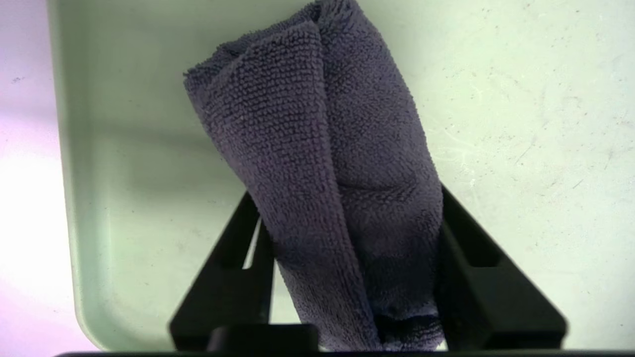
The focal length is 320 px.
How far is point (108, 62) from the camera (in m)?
0.105
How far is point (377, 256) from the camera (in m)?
0.089
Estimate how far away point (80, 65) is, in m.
0.105
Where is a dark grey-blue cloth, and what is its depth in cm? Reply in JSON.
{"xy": [300, 97], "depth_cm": 7.0}
